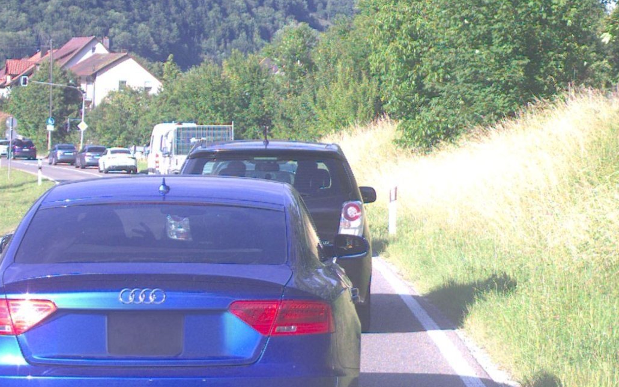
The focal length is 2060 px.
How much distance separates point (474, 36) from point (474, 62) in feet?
3.76

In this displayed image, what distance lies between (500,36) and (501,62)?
1281mm

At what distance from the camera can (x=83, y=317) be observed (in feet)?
27.4

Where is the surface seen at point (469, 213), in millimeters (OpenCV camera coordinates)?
(2563, 321, 32883)

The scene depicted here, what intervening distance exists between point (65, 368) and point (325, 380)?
1.05 meters

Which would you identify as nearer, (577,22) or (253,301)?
(253,301)

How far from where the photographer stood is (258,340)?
27.5 ft

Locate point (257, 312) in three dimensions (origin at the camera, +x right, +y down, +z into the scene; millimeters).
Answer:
(-211, 478, 8366)

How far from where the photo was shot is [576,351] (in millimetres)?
13898

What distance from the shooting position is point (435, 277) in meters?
24.7

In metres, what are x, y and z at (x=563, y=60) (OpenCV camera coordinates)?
(7.11, -3.68, 57.41)

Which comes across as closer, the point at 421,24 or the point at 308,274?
the point at 308,274

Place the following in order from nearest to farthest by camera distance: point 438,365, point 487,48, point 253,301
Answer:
point 253,301, point 438,365, point 487,48

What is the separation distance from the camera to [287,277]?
27.8 ft

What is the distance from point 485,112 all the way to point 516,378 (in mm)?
42739

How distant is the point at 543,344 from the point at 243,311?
251 inches

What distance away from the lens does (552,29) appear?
5639cm

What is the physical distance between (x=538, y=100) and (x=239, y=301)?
49.6 m

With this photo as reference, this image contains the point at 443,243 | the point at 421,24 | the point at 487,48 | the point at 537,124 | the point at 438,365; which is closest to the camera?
the point at 438,365

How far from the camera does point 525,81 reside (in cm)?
5751

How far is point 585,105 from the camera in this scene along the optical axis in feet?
159

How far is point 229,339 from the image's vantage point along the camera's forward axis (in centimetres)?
833

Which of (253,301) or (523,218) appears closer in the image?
(253,301)
